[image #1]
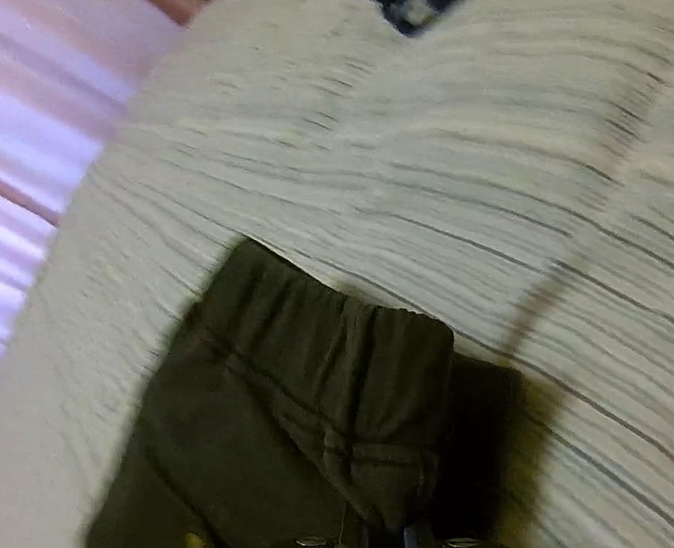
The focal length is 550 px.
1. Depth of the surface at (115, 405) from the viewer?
It's about 49.5 cm away.
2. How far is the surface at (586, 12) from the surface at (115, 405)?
Around 50.1 cm, point to point.
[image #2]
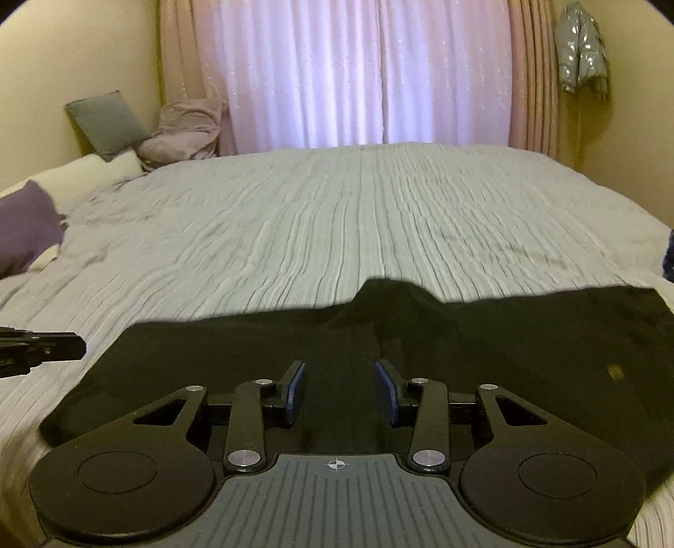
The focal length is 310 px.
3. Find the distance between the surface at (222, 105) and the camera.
The camera is 161.9 cm from the surface at (222, 105).
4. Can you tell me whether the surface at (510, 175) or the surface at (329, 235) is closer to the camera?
The surface at (329, 235).
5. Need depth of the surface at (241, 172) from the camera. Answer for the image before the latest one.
Approximately 51.8 cm.
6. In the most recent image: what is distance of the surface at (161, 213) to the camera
69.6 cm from the camera.
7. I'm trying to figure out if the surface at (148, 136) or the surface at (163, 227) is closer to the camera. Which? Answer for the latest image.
That would be the surface at (163, 227).
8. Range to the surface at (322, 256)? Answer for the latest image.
Maybe 44.0 cm.
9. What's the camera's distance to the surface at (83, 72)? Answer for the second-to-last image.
Approximately 170.5 cm.
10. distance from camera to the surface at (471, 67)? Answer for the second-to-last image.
31.5 cm from the camera.
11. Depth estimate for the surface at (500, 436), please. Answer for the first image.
It's about 18.7 cm away.
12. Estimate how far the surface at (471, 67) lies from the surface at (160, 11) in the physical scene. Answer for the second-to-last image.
183.8 cm or so.
